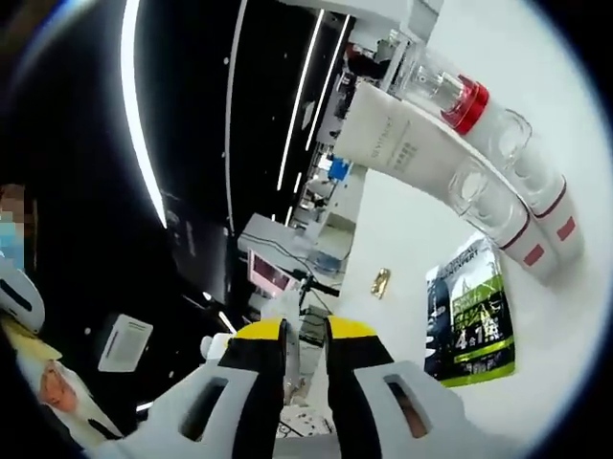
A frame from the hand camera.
the spot at pixel <199, 283> distance from viewpoint (centimeters)	98.1
the spot at pixel <132, 193> distance to camera (centimeters)	165.6
closer: the spot at pixel <233, 106> or the spot at pixel <416, 322>	spot at pixel <416, 322>
